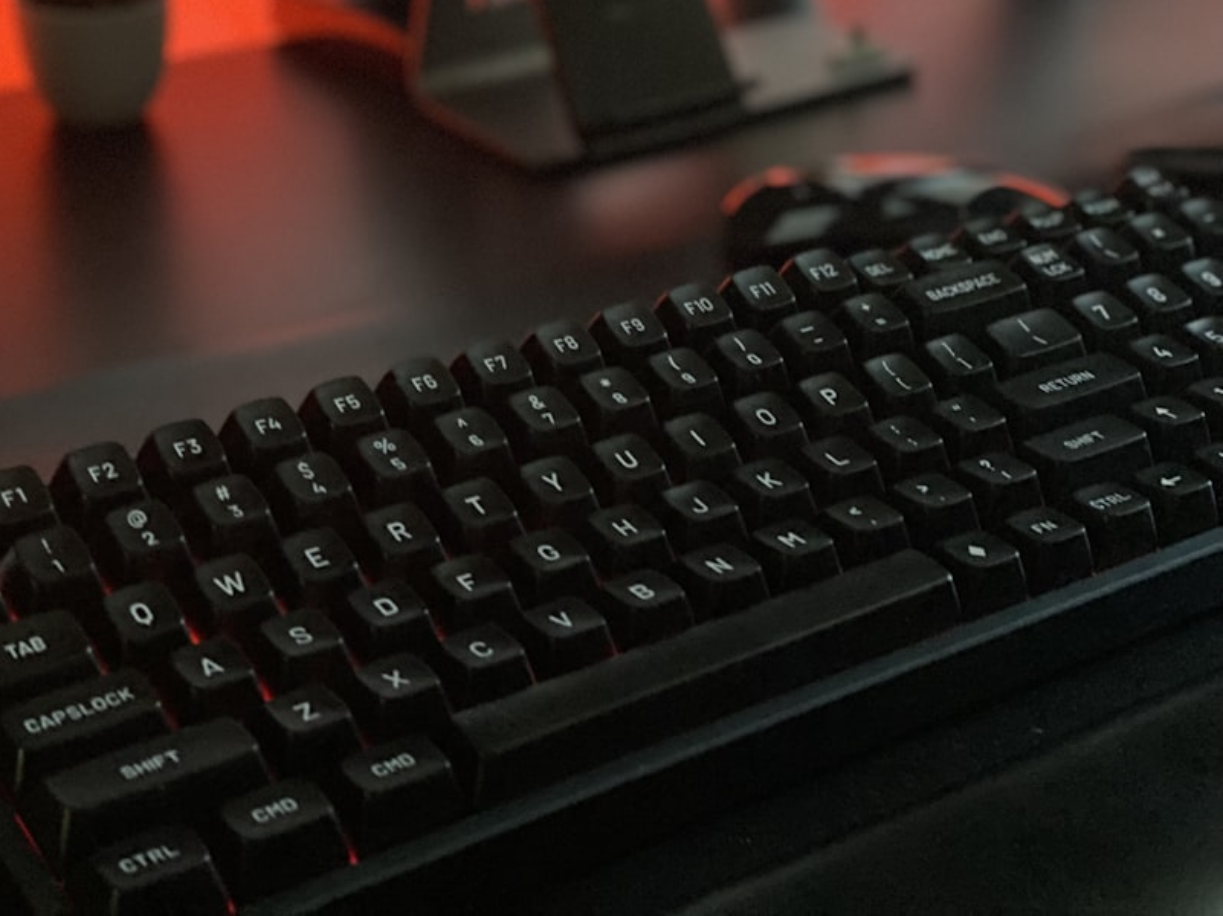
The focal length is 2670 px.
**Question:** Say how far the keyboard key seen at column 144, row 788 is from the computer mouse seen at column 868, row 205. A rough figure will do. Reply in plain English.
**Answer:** Around 303 mm.

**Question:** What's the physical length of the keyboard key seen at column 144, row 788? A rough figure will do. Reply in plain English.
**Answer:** Roughly 41 mm at its longest.

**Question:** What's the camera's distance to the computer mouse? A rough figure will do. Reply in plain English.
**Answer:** 692 mm or so.

